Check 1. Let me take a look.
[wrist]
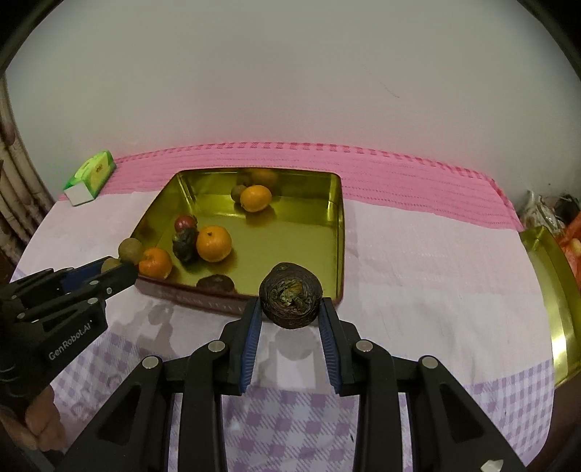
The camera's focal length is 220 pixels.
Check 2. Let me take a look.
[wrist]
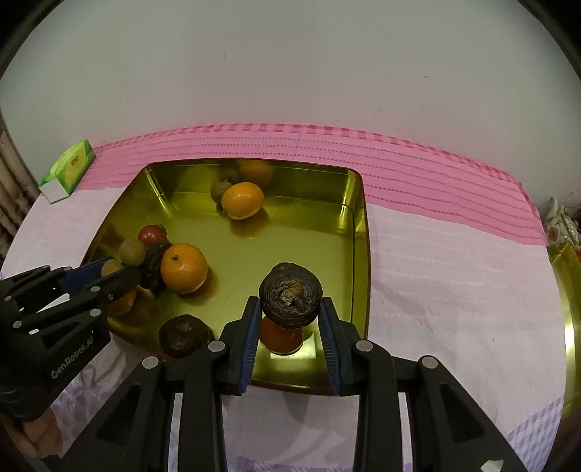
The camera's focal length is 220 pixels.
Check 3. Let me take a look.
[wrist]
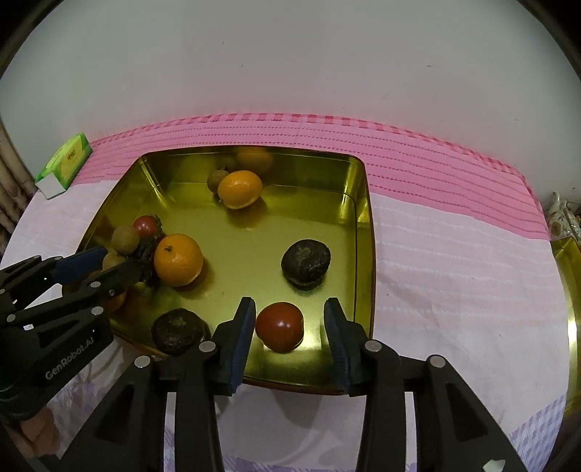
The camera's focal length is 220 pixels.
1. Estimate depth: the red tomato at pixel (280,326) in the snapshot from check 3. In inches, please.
Around 5.0 in
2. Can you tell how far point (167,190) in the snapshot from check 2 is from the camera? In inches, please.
Around 9.5 in
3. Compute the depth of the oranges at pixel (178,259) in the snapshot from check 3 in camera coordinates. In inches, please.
Around 5.8 in
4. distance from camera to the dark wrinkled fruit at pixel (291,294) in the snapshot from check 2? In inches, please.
Around 4.4 in
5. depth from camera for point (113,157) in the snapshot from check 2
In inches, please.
Around 12.9 in
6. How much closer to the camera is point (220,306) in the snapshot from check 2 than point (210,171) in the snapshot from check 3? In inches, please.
1.8 in
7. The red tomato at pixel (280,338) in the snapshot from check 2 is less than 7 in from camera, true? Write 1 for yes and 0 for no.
1
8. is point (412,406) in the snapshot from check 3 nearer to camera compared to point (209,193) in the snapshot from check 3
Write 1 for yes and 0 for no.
1
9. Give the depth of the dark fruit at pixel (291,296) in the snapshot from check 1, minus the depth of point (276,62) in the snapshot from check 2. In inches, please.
-5.1 in
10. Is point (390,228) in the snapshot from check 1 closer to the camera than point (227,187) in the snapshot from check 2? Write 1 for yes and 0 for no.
0
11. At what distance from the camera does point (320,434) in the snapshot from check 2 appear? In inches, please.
Around 4.5 in
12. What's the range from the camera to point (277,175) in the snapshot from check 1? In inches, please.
Around 11.2 in
